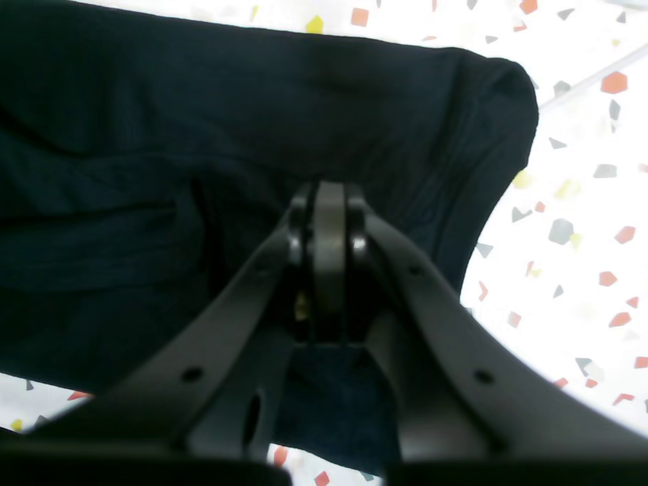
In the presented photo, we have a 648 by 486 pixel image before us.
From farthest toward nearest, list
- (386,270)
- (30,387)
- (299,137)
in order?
(30,387), (299,137), (386,270)

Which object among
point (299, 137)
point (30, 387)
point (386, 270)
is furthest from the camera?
point (30, 387)

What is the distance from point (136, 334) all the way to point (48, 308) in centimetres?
4.9

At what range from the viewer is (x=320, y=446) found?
0.682ft

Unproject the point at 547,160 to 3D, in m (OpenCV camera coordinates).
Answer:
(0.120, -0.044, 0.194)

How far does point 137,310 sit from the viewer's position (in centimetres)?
19.6

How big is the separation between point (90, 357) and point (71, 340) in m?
0.013

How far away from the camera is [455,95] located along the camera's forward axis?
0.617 ft

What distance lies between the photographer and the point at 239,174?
18.6cm

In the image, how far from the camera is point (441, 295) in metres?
0.075

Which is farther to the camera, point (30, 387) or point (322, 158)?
point (30, 387)

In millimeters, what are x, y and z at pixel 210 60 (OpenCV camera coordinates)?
(-57, -93, 190)

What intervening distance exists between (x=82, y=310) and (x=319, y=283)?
0.543ft

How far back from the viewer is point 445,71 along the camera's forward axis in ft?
0.617

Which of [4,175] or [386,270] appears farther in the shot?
[4,175]

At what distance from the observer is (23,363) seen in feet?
0.644

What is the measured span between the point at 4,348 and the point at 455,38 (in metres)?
0.288

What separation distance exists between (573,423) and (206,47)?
8.28 inches

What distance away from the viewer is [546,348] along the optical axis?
0.200 metres

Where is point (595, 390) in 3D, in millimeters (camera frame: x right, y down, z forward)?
(151, 82, 199)

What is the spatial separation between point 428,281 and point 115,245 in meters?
0.168

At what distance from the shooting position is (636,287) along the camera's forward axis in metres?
0.193
